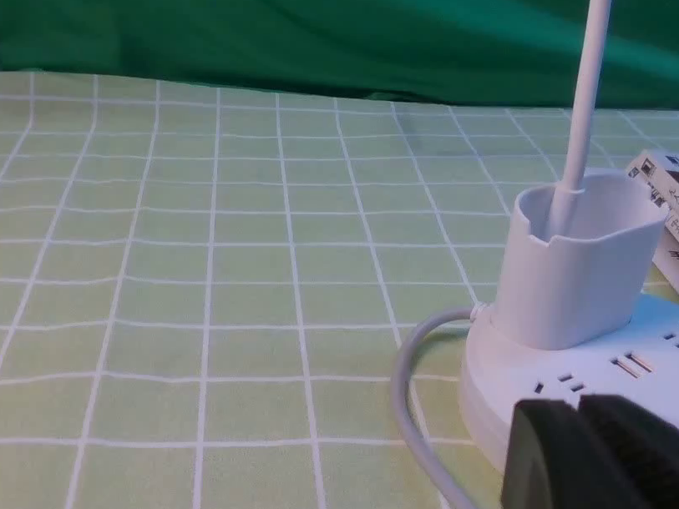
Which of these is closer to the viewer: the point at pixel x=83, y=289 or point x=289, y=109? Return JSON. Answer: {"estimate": "point at pixel x=83, y=289"}
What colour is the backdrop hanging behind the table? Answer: The backdrop is dark green.
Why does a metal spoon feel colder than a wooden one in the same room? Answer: Metal conducts heat away from your hand faster than wood does, so it feels colder even at the same temperature.
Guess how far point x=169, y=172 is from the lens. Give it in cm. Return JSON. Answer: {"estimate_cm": 51.9}
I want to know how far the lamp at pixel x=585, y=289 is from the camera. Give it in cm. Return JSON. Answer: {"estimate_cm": 31.8}
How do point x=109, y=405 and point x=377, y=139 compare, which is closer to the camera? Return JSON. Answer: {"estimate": "point x=109, y=405"}
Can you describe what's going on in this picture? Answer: A white device with a cup-shaped holder, a thin upright stem and slots in its base sits on a surface marked with a grid of pale lines. A cable curves out from its side, and part of a printed white object shows behind it at the right edge. Dark gripper parts poke in at the bottom, and a cloth-like backdrop hangs behind everything.
